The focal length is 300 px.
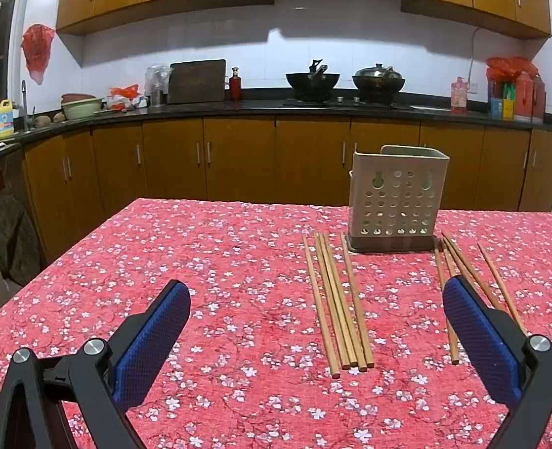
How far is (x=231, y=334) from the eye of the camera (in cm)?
28.3

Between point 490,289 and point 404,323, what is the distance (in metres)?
0.138

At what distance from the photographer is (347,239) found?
1.486 feet

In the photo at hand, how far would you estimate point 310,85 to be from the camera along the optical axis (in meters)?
1.529

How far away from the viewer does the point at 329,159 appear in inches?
58.99

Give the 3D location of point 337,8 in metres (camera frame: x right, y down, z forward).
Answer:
(0.368, -1.427, 1.630)

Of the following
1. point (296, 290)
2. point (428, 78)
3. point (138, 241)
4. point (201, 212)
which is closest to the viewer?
point (296, 290)

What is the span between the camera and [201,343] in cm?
26.9

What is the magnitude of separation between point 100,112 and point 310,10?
62.66 inches

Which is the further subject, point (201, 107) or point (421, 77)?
point (421, 77)

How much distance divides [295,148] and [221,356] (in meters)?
1.338

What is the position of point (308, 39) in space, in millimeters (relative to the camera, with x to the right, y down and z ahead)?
(182, -1209, 1739)

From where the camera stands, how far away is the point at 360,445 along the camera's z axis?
169 mm

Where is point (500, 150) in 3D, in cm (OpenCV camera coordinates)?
(128.8, -40.7, 137.7)

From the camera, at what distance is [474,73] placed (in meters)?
1.681

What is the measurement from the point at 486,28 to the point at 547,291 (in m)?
2.280

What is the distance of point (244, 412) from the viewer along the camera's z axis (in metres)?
0.202

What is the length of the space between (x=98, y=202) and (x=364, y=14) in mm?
2114

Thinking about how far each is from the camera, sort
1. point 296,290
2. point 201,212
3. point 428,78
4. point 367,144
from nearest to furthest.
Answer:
1. point 296,290
2. point 201,212
3. point 367,144
4. point 428,78

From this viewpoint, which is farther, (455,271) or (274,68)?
(274,68)

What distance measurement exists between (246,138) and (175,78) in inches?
34.16

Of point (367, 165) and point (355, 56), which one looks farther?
point (355, 56)

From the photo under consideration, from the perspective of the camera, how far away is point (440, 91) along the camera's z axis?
177.5 cm
